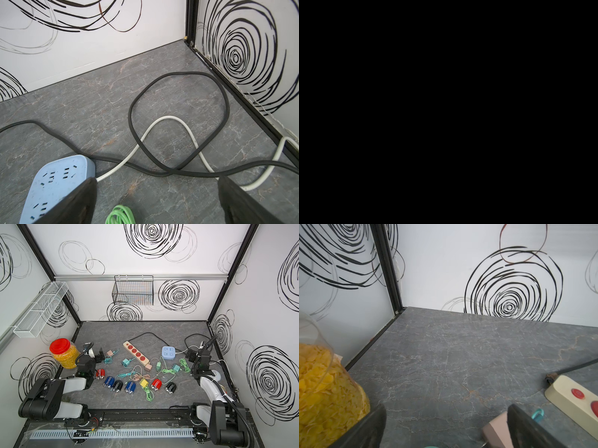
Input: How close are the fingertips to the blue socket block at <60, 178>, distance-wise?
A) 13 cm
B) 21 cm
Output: B) 21 cm
